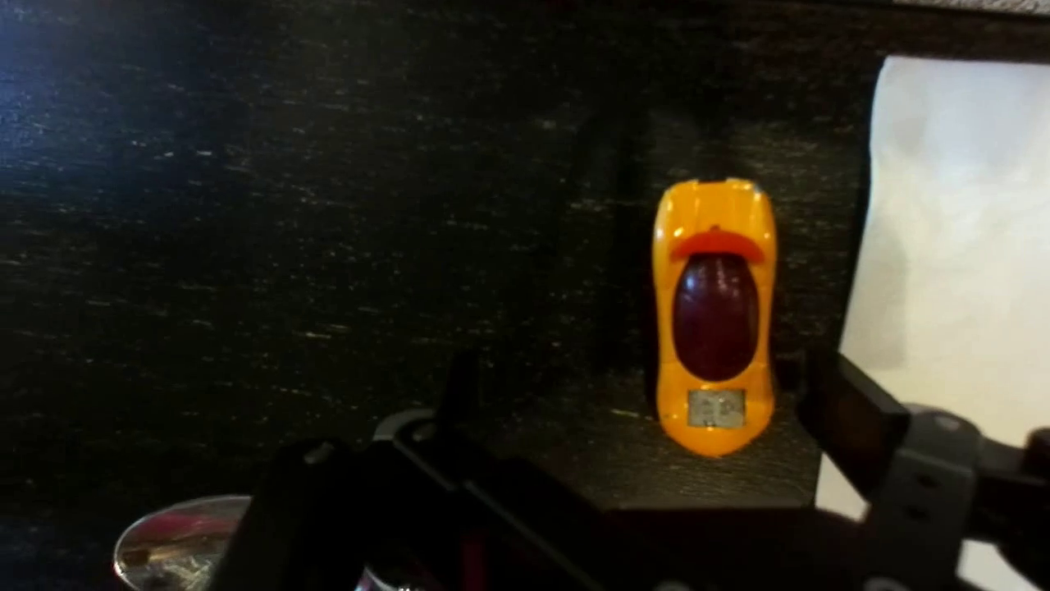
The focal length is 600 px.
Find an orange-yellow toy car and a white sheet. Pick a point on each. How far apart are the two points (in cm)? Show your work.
Orange-yellow toy car: at (714, 411), depth ≈ 15.2 cm
White sheet: at (967, 245), depth ≈ 15.8 cm
Difference across the image ≈ 8.1 cm
Depth difference = 15.8 - 15.2 = 0.6 cm
Straight-line distance = √(difference across the image² + depth difference²) = √(8.1² + 0.6²) = 8.1 cm
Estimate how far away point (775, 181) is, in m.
0.161
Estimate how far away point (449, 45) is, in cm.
16.7
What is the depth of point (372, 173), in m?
0.173
